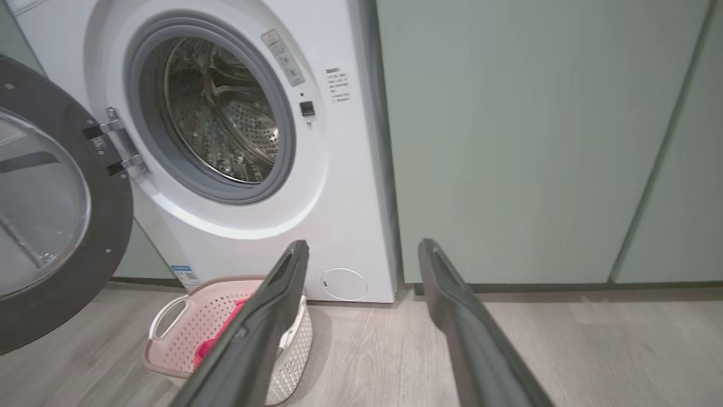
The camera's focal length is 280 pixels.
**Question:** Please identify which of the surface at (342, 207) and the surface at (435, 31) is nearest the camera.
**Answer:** surface at (435, 31)

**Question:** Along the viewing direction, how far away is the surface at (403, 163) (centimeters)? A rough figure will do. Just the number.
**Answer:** 50

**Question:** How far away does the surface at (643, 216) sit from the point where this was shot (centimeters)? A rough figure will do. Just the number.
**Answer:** 48

